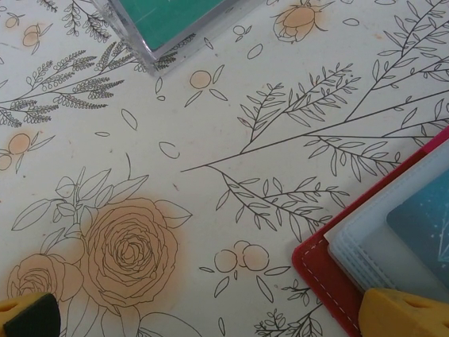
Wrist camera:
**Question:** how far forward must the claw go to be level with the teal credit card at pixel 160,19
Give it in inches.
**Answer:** roughly 2.9in

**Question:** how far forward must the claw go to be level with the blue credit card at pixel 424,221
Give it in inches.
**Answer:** roughly 0.4in

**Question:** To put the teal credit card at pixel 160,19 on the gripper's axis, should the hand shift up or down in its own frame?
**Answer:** up

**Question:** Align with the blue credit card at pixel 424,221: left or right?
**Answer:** right

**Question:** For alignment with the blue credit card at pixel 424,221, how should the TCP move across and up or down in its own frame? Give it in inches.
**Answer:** 2.5in right, 0.9in up

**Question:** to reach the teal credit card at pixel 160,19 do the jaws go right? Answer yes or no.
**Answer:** no

